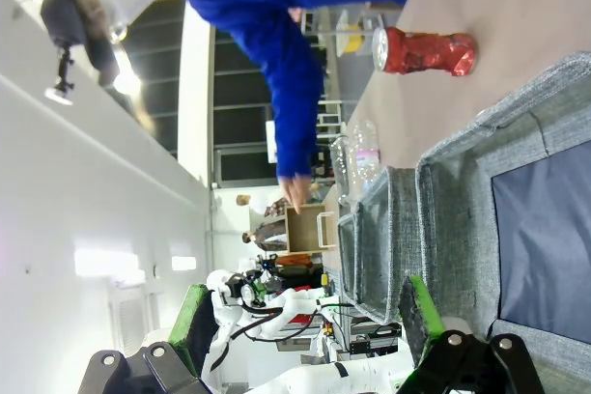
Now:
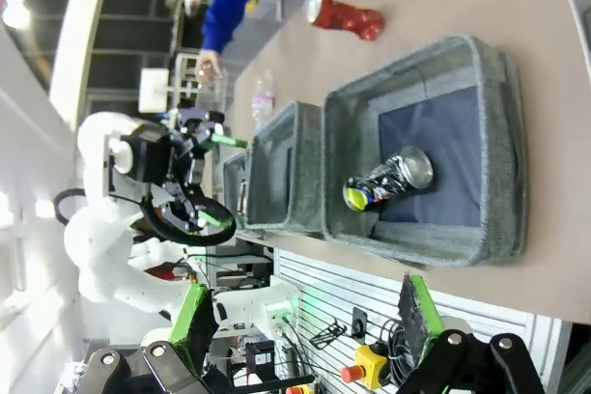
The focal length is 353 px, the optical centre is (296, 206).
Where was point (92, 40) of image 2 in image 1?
[211, 98]
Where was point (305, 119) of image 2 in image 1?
[401, 189]
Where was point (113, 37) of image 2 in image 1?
[232, 92]
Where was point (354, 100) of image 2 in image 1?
[457, 161]
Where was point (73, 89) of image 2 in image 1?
[200, 147]
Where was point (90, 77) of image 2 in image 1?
[215, 134]
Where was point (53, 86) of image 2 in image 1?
[179, 147]
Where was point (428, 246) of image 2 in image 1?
[554, 364]
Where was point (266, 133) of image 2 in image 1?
[368, 199]
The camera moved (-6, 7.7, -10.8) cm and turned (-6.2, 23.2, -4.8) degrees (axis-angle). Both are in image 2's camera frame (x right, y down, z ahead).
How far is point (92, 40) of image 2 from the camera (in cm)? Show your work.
In image 1: (211, 98)
Lens distortion: too large to triangulate
Estimated depth: about 462.6 cm
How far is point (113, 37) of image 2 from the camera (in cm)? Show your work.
In image 1: (232, 92)
Lens distortion: too large to triangulate
Estimated depth: about 477.8 cm
